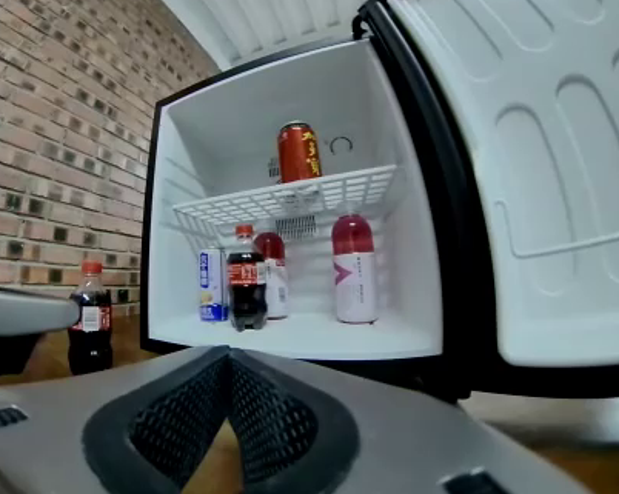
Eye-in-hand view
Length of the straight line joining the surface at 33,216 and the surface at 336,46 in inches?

approx. 30.4 inches

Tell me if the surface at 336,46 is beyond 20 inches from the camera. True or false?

false

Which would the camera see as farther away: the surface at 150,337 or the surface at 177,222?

the surface at 177,222

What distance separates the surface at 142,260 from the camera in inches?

approx. 11.7 inches

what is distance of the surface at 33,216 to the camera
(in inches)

approx. 12.4 inches

